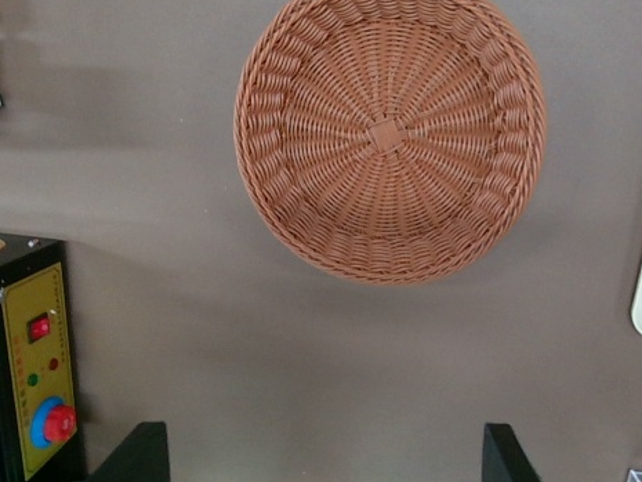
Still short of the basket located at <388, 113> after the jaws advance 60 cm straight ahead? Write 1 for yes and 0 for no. 0
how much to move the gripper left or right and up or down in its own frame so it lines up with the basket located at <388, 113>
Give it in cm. right: 3.3 cm, up: 13.4 cm
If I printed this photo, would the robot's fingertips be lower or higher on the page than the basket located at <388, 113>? lower
